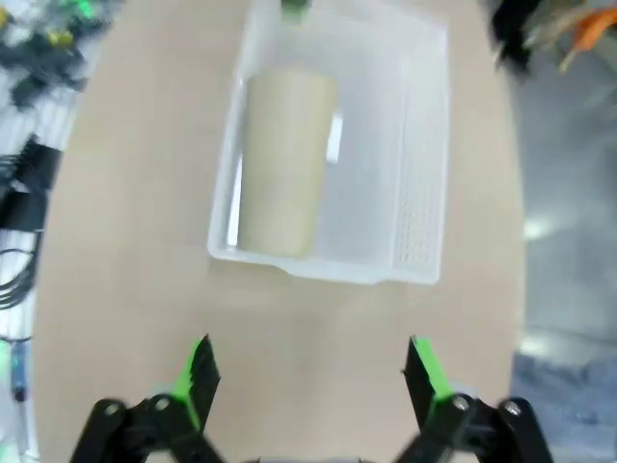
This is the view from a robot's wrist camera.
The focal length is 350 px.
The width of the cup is 70 mm.
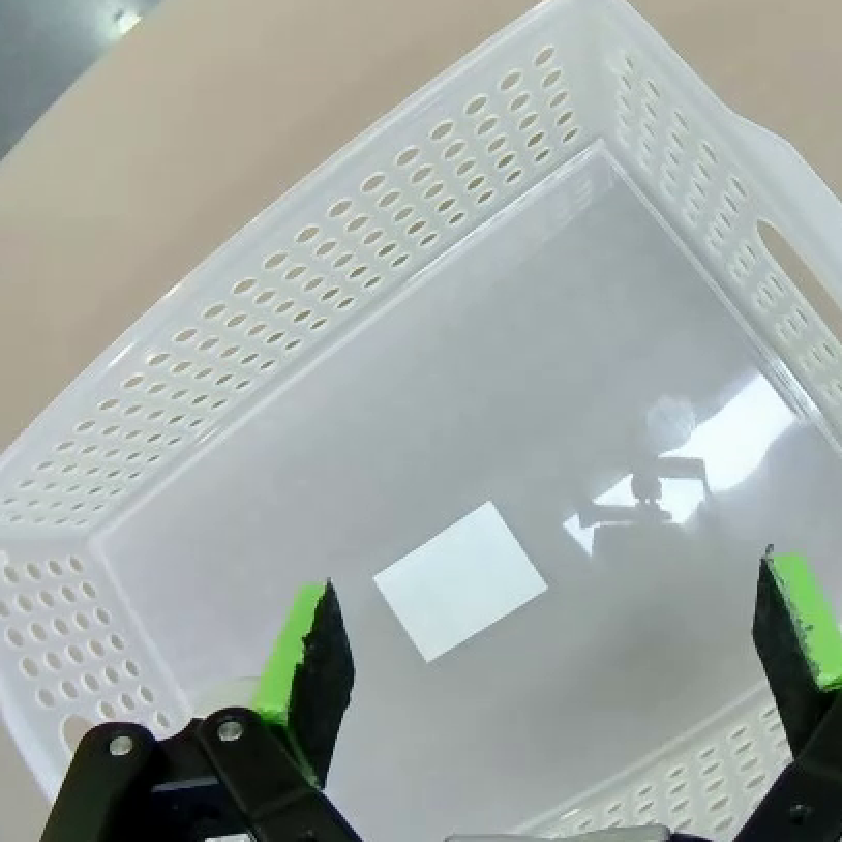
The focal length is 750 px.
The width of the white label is 35 mm.
